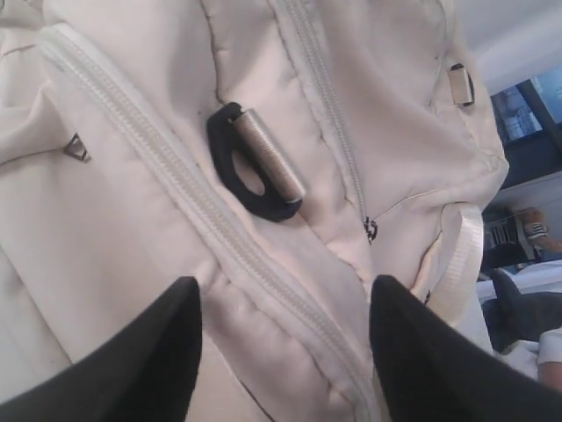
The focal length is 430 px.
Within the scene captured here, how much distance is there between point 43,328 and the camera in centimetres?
21.0

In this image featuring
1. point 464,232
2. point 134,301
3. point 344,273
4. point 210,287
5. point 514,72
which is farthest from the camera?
point 514,72

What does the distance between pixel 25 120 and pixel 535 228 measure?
2.356 m

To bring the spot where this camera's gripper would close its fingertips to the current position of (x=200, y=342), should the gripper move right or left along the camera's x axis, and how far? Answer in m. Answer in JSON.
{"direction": "left", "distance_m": 0.023}

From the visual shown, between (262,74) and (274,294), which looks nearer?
(274,294)

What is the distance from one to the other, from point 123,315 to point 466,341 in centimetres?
18.6

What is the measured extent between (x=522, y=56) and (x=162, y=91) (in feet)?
2.958

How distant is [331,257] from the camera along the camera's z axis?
190 mm

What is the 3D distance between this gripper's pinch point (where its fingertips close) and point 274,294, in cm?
2.9

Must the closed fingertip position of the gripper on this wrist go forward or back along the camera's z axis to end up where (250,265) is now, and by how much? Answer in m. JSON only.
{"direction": "forward", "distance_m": 0.026}

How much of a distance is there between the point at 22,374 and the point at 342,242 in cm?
16.6

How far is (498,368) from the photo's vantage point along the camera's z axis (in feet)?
0.242

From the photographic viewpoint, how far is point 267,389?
6.14 inches

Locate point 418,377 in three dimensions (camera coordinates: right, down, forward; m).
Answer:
(0.026, 0.035, 0.083)

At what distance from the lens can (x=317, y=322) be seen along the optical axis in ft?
0.506

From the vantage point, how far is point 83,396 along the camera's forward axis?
0.214ft

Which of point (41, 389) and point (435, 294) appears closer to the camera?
point (41, 389)

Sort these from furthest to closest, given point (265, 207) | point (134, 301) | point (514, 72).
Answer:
point (514, 72), point (134, 301), point (265, 207)

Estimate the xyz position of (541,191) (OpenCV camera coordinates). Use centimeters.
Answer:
(117.7, -0.2, 196.7)

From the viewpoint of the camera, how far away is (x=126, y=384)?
0.069m

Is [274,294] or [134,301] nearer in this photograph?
[274,294]

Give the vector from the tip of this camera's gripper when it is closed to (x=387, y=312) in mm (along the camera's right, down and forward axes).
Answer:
(23, -4, -19)

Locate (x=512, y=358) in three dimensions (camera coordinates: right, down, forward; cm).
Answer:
(49.0, 35.1, 92.1)

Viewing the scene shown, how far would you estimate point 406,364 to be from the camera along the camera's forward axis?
0.296 feet

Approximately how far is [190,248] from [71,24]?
8.2 centimetres

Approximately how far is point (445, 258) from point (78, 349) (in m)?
0.320

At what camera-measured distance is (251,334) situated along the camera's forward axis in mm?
147
